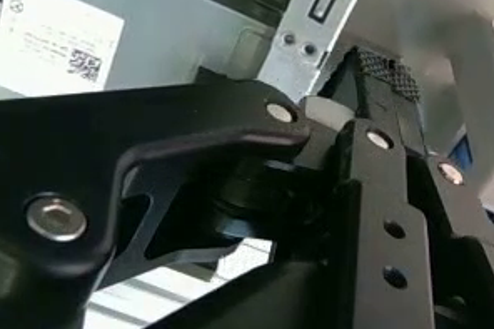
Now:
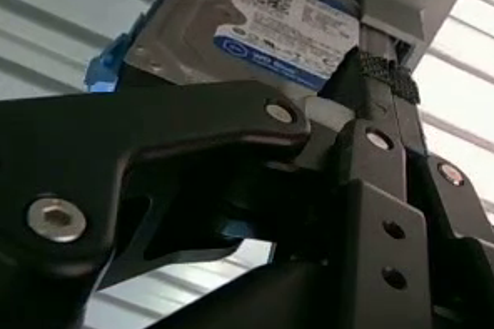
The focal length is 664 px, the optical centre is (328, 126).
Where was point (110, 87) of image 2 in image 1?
out of view
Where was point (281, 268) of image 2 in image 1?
on the gripper
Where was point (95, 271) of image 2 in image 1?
on the gripper
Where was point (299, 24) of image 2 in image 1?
out of view
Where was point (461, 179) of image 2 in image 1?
on the gripper
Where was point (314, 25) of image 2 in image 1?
out of view
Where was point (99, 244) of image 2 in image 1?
on the gripper
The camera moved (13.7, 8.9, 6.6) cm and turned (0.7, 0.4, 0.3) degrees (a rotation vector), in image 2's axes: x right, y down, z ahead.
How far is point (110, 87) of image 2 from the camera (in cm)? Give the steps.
Match in image 1: out of view, so can't triangulate
Estimated depth ≈ 20.0 cm
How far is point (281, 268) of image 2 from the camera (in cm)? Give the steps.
Match in image 1: it moves with the camera, so can't triangulate
Estimated depth ≈ 9.2 cm
